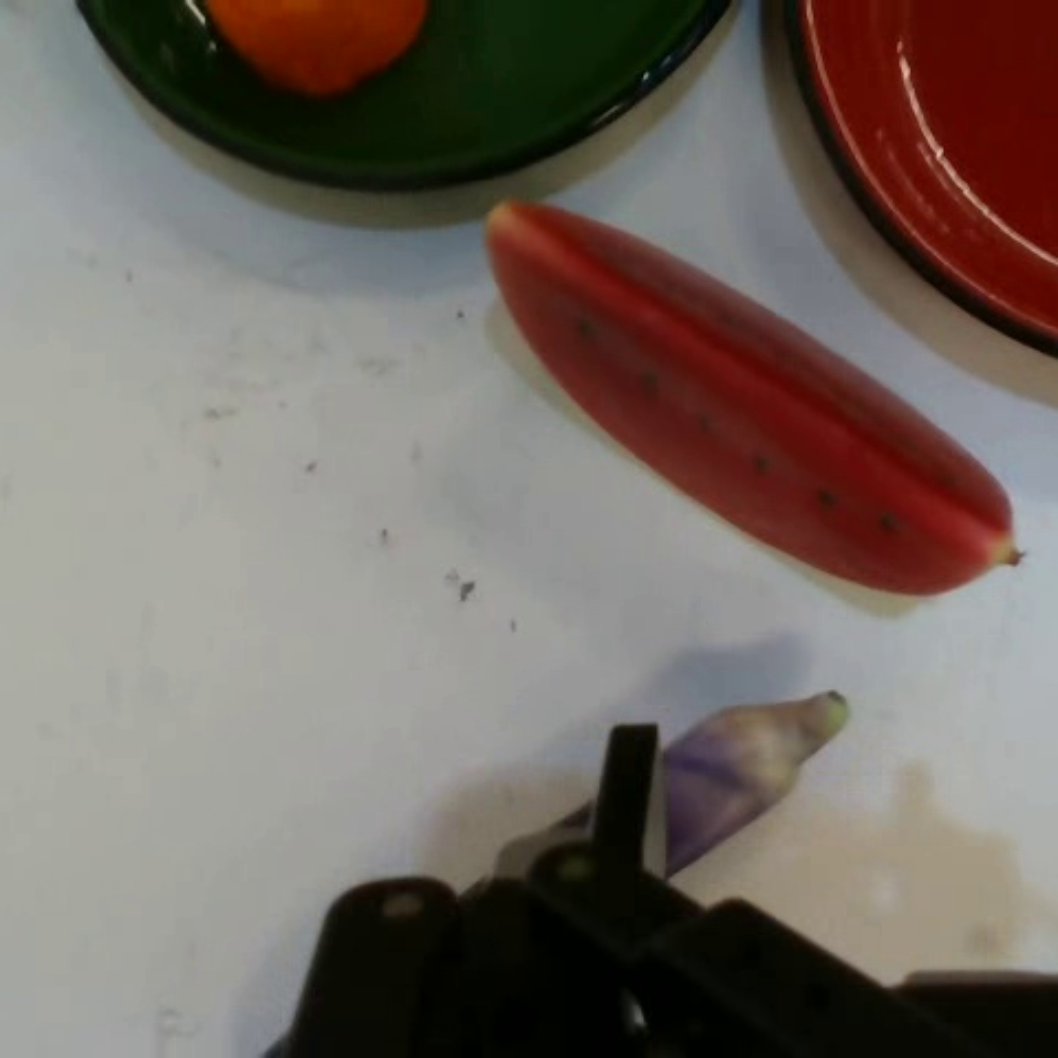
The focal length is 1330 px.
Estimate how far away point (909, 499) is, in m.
0.308
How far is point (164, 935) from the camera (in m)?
0.394
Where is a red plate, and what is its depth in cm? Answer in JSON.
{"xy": [926, 201], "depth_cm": 37.5}
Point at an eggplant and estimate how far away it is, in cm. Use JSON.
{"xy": [741, 763], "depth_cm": 35.1}
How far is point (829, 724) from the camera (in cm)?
35.1
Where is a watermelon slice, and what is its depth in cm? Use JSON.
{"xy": [750, 408], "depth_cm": 32.1}
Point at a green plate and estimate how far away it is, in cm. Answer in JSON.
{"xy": [463, 120], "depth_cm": 40.4}
